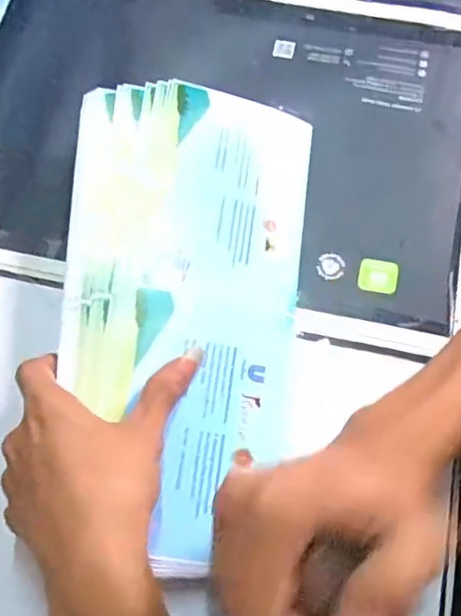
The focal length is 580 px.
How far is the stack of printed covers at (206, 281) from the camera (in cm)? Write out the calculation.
Edges: (197, 84), (156, 574)
Actual span: about 31.3 cm
Apparent span = sqrt((197 - 156)^2 + (574 - 84)^2) = 492 px
Depth = focal length * actual span / apparent span = 580 * 31.3 / 492 = 36.9 cm
